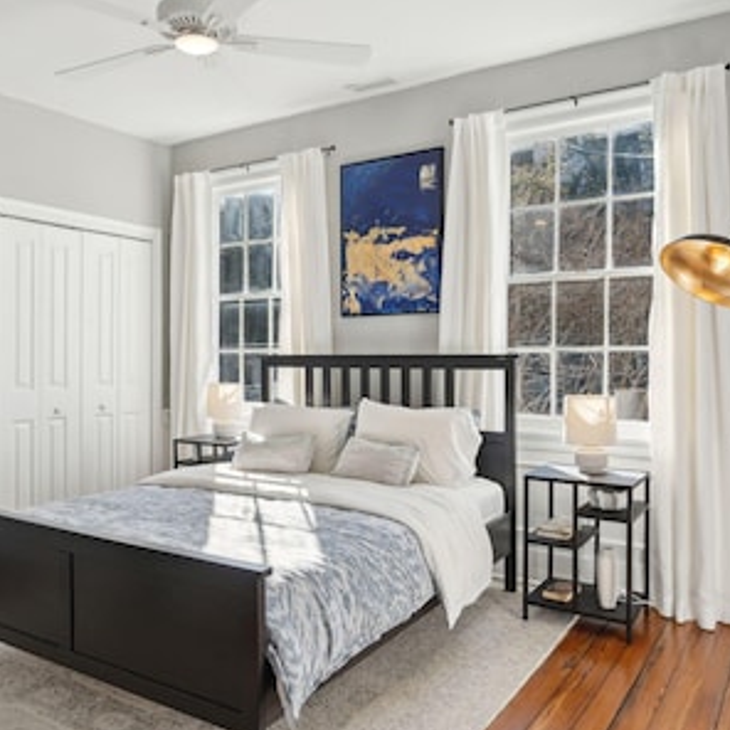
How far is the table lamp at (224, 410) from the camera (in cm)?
500.8
